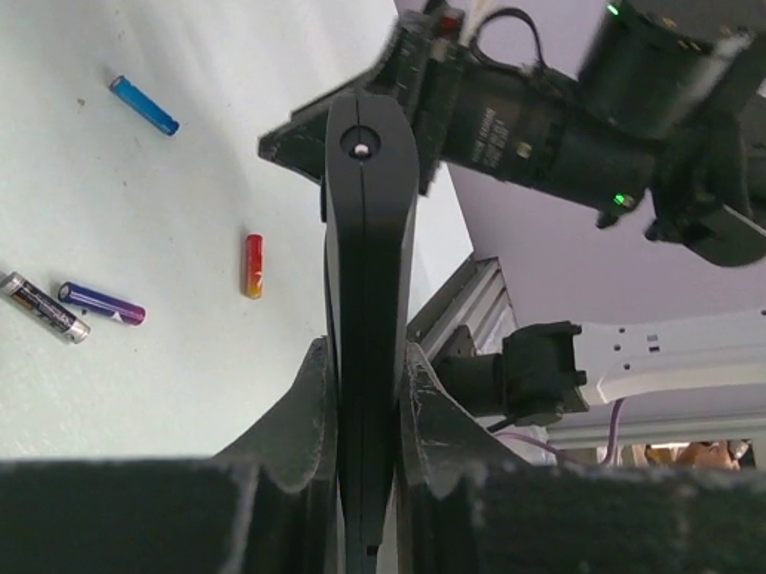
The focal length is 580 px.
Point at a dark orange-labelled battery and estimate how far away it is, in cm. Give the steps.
Location: (253, 242)
Edges: (254, 235), (254, 298)
Span in the image = 298 - 235 = 63 px
Physical span ≈ 4.3 cm
Depth = focal length * physical span / span in the image = 580 * 4.3 / 63 = 39.6 cm
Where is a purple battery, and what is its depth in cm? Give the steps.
Location: (74, 294)
Edges: (60, 290), (145, 318)
Span in the image = sqrt((145 - 60)^2 + (318 - 290)^2) = 89 px
Physical span ≈ 4.4 cm
Depth = focal length * physical span / span in the image = 580 * 4.4 / 89 = 28.7 cm
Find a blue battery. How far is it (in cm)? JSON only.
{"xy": [122, 86], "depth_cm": 32.0}
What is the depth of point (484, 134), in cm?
29.3
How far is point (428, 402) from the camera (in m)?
0.101
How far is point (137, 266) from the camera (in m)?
0.313
